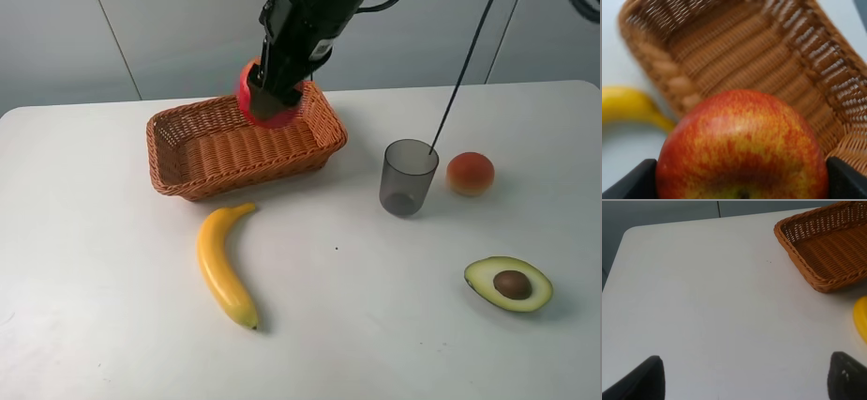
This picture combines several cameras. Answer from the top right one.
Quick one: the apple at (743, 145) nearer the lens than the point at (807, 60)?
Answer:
Yes
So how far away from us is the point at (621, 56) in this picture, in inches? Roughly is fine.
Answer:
11 inches
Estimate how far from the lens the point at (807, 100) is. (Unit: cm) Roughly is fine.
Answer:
32 centimeters
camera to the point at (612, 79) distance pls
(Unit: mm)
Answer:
284 millimeters
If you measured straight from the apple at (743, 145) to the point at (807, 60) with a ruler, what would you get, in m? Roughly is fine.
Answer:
0.25 meters
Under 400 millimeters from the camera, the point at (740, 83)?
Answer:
Yes
